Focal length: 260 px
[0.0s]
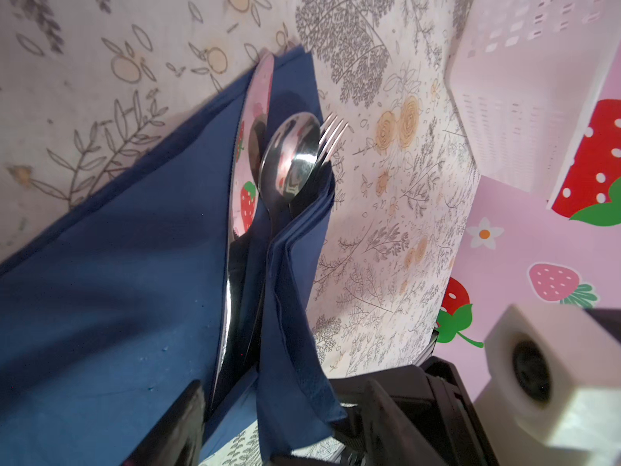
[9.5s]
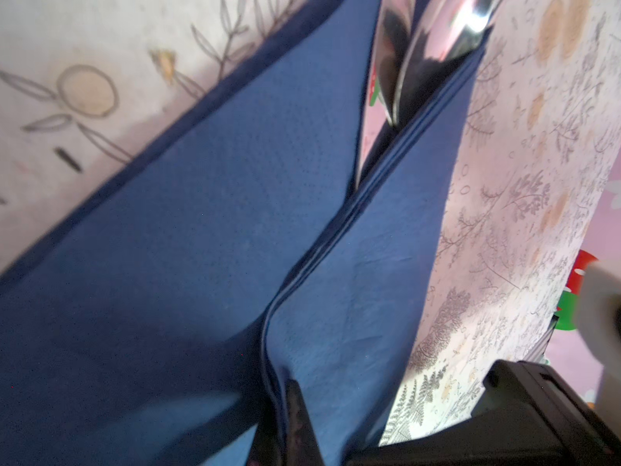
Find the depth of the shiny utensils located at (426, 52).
89mm

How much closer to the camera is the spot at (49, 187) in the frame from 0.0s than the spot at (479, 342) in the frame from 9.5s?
188mm

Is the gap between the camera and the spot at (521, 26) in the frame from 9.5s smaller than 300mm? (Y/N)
Y

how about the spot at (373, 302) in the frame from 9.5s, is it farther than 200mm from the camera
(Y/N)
N

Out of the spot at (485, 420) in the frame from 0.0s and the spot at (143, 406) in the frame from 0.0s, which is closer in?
the spot at (143, 406) in the frame from 0.0s

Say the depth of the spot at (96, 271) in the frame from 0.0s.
81mm

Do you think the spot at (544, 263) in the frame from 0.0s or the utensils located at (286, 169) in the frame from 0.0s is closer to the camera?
the utensils located at (286, 169) in the frame from 0.0s

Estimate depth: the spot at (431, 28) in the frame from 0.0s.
228mm

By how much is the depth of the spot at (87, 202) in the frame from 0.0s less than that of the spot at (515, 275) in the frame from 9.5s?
195mm

